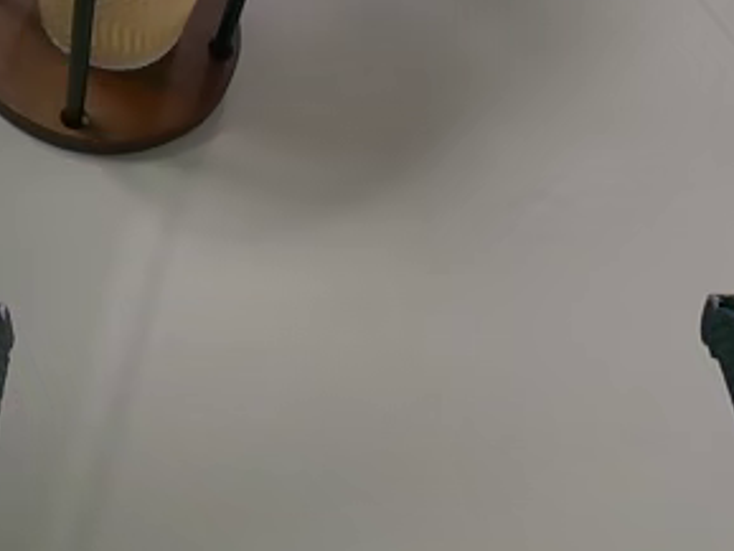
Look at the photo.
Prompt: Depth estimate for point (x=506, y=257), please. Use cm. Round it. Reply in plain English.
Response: Along the camera's viewing axis, point (x=506, y=257) is 40 centimeters out.

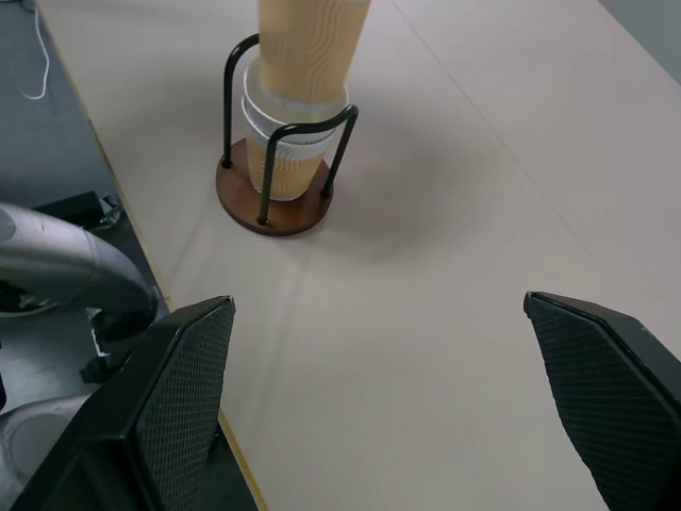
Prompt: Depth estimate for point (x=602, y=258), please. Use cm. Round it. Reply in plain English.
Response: Along the camera's viewing axis, point (x=602, y=258) is 46 centimeters out.

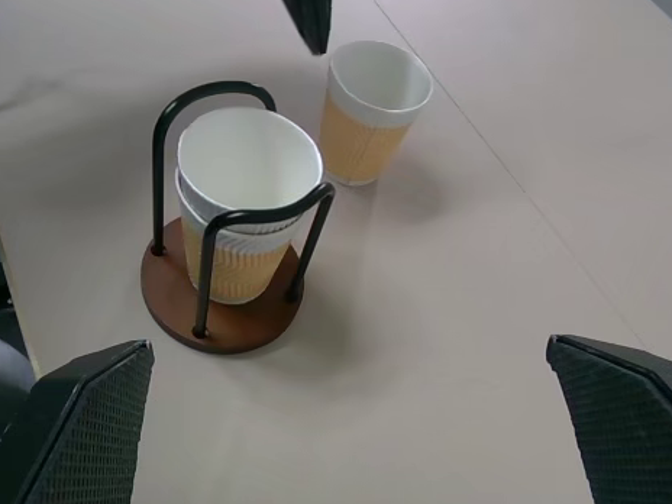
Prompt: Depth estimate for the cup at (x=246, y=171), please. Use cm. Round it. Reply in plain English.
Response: Along the camera's viewing axis, the cup at (x=246, y=171) is 29 centimeters out.

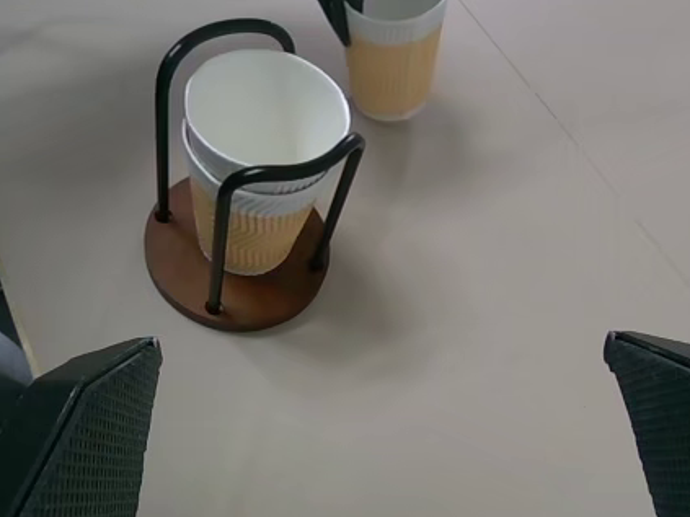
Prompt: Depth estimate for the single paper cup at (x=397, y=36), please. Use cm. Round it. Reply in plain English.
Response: Along the camera's viewing axis, the single paper cup at (x=397, y=36) is 38 centimeters out.

